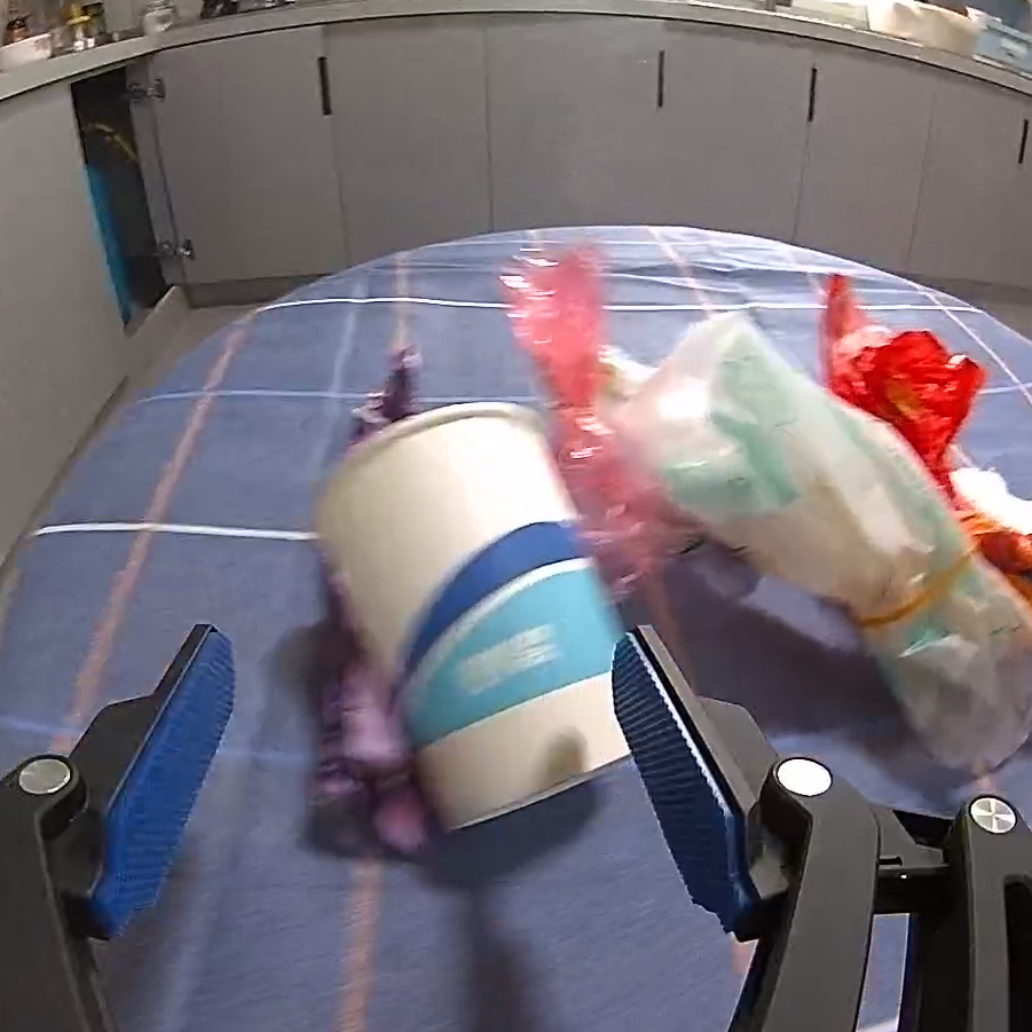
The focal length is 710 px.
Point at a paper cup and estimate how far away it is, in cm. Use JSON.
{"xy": [473, 589], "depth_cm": 14.5}
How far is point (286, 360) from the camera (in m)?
0.35
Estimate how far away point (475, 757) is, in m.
0.14
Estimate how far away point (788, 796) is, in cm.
6.7
